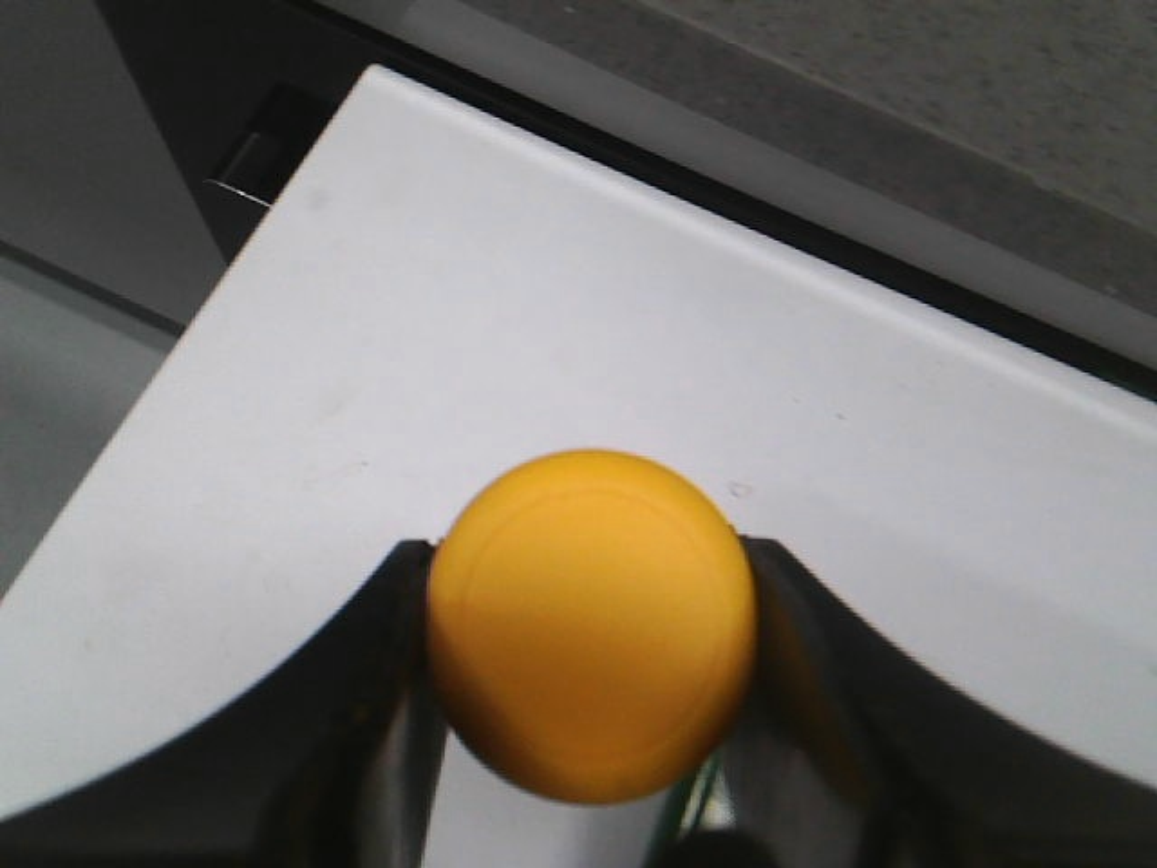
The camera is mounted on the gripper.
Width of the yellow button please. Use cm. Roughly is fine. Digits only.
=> 4
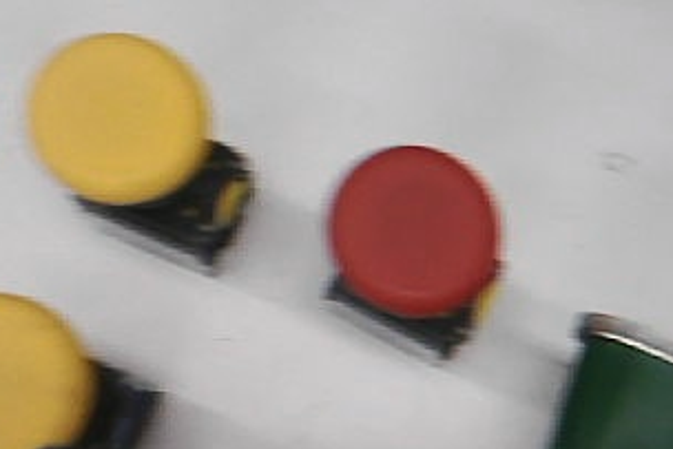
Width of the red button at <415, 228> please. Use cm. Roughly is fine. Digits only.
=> 4
